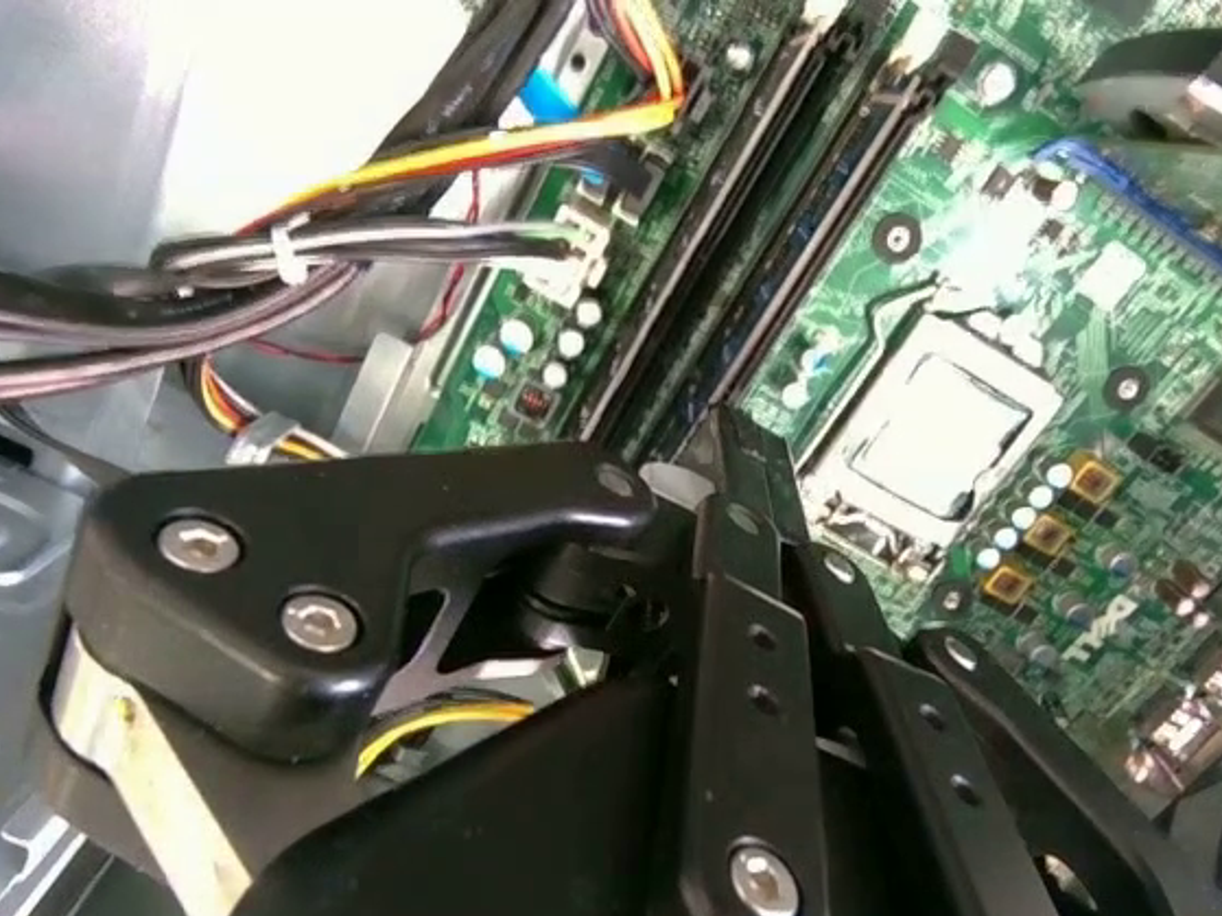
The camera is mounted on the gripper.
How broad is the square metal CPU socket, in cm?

5.4 cm wide.

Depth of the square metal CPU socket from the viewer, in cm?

Its depth is about 22.5 cm.

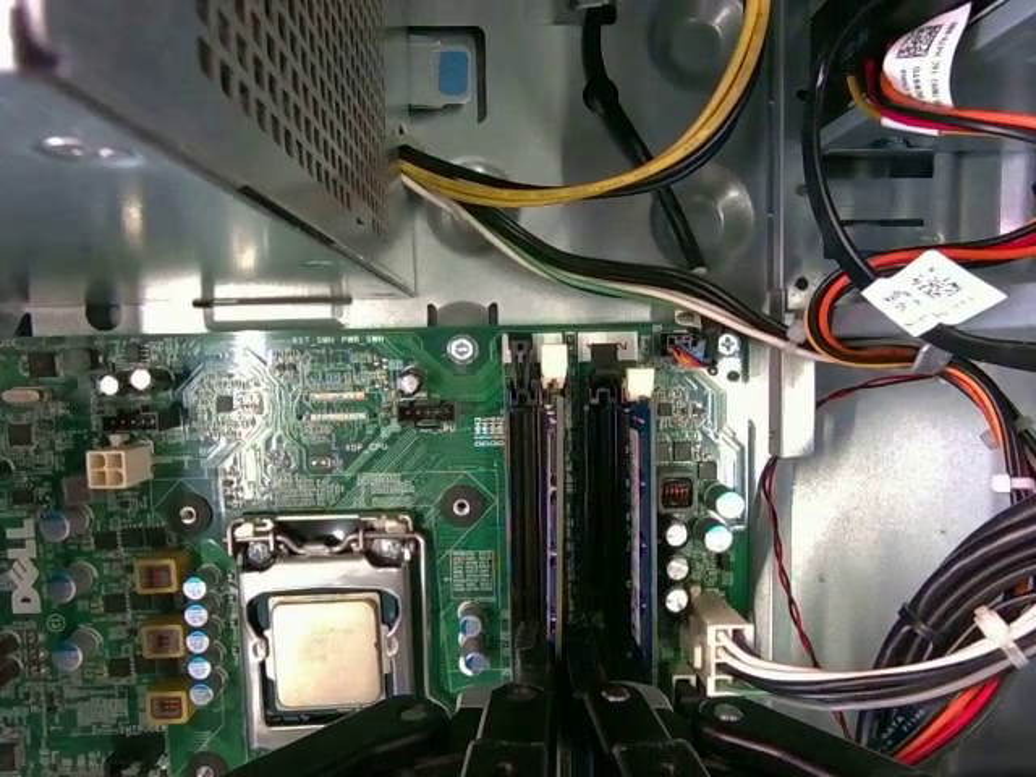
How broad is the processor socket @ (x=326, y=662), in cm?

3.1 cm wide.

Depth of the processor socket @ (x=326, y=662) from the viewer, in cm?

Its depth is about 17.5 cm.

